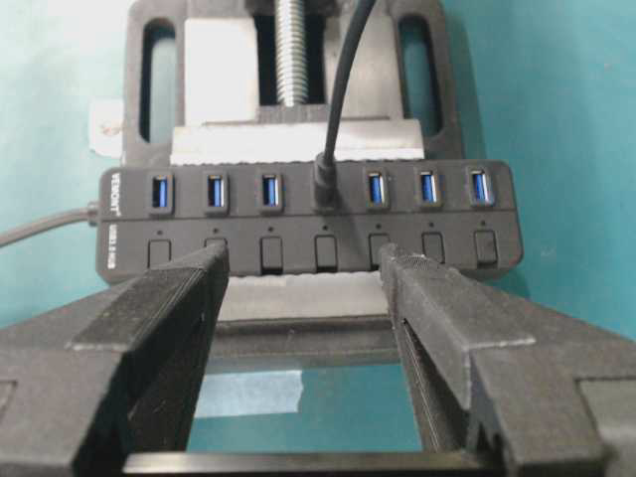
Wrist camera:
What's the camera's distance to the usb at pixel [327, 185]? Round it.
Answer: 23 centimeters
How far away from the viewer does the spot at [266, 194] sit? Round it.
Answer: 25 centimeters
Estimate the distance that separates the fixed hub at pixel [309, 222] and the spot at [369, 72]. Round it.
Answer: 9 centimeters
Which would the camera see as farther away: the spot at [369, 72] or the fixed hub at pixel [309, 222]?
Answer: the spot at [369, 72]
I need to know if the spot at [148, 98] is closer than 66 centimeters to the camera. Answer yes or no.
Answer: yes
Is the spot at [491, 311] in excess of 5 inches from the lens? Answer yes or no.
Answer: no
